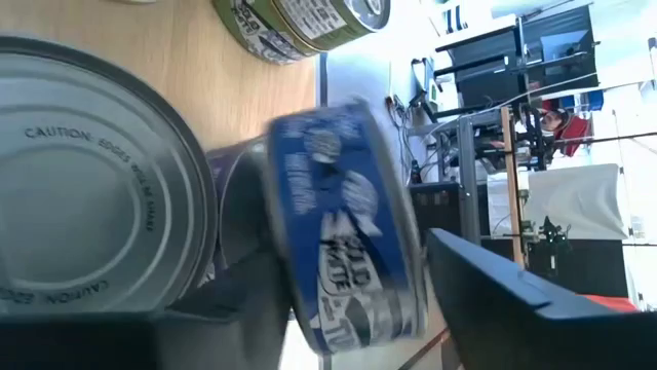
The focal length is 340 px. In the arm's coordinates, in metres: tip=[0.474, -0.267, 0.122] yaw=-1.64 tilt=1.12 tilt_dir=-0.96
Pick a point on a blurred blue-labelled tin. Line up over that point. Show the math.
Blurred blue-labelled tin: at (344, 226)
Where the gripper would land: (262, 247)
Error right in the picture ≈ -0.024 m, ignoring height (the point only appears right of the landing spot because of the viewpoint)
Error up in the picture ≈ 0.002 m
Picture right, in the arm's axes = (cos(yaw), sin(yaw)) = (cos(-1.64), sin(-1.64)) = (-0.069, -0.998)
Picture up, in the arm's axes = (-sin(yaw), cos(yaw)) = (0.998, -0.069)
Move = error right * picture right + error up * picture up = -0.024 * (-0.069, -0.998) + 0.002 * (0.998, -0.069) = (0.004, 0.024) m
Target = tip + move = (0.474, -0.267) + (0.004, 0.024) = (0.478, -0.243) m
Length of the move = sqrt(0.004^2 + 0.024^2) = 0.024 m
Lined up already (within 0.02 m)? 0.024 >= 0.02, so no
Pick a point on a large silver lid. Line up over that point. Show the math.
Large silver lid: at (93, 207)
Where the gripper would land: (262, 247)
Error right in the picture ≈ -0.061 m
Error up in the picture ≈ 0.007 m
Picture right, in the arm's axes = (cos(yaw), sin(yaw)) = (cos(-1.64), sin(-1.64)) = (-0.069, -0.998)
Picture up, in the arm's axes = (-sin(yaw), cos(yaw)) = (0.998, -0.069)
Move = error right * picture right + error up * picture up = -0.061 * (-0.069, -0.998) + 0.007 * (0.998, -0.069) = (0.011, 0.060) m
Target = tip + move = (0.474, -0.267) + (0.011, 0.060) = (0.485, -0.207) m
Length of the move = sqrt(0.011^2 + 0.060^2) = 0.061 m
Lined up already (within 0.02 m)? 0.061 >= 0.02, so no
